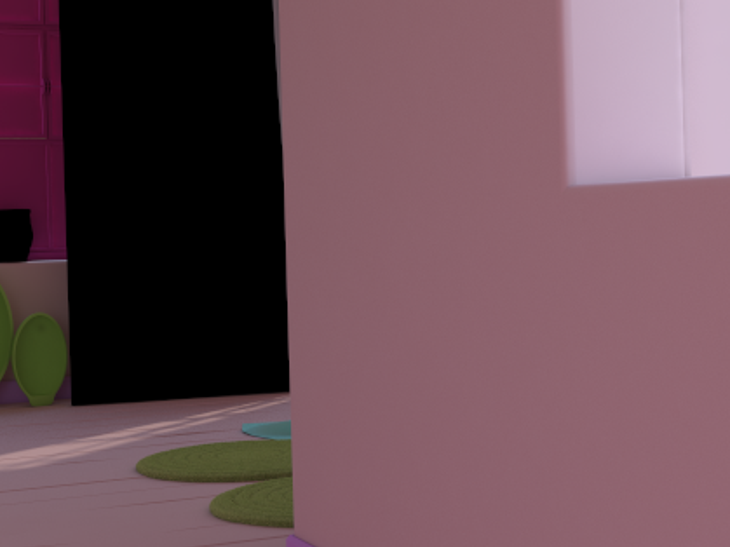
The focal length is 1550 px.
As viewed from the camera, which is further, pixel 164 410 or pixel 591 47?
pixel 164 410

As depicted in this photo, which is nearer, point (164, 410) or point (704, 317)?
point (704, 317)

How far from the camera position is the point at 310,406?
3682 mm

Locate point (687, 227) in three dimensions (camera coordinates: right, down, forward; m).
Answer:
(0.46, -0.07, 2.17)

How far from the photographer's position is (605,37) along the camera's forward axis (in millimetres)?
2517

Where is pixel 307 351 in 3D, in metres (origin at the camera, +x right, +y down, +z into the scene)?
(-0.13, 0.18, 3.69)

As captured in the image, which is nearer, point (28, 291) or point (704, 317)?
point (704, 317)

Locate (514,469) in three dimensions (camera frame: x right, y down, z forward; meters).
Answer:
(0.26, 0.34, 2.71)

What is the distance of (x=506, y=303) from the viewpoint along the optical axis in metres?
2.71

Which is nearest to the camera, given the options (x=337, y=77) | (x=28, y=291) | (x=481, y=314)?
(x=481, y=314)

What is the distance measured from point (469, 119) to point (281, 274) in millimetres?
5293

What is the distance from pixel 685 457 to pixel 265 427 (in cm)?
435

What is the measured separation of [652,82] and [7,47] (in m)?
6.16

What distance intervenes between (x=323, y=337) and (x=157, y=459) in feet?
7.56

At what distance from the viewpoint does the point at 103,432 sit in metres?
6.74

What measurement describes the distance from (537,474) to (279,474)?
2809mm

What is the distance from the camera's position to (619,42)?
2527mm

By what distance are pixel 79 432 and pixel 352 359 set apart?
3.59 m

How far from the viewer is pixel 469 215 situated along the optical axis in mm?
2835

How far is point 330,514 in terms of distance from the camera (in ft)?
11.8

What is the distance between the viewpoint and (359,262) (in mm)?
3354

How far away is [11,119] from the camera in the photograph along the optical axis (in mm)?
8214

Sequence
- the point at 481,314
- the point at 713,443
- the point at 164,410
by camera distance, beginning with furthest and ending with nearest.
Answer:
the point at 164,410, the point at 481,314, the point at 713,443
